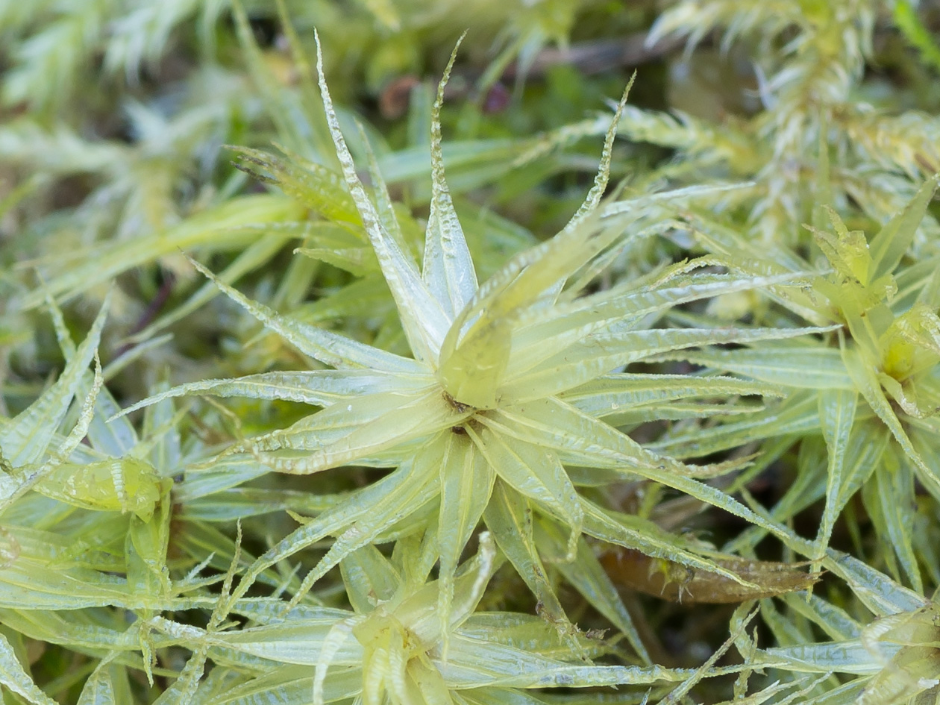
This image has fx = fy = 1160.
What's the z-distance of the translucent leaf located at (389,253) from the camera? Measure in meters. Roughly 0.030 meters.
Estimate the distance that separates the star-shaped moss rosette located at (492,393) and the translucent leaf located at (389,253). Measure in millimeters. Roughly 5 millimeters.
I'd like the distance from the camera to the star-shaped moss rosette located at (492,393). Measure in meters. Roughly 0.029 meters.
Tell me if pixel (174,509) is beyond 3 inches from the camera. Nope.
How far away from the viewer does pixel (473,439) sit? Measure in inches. Roughly 1.1 inches.
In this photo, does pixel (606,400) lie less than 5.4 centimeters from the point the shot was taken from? Yep.
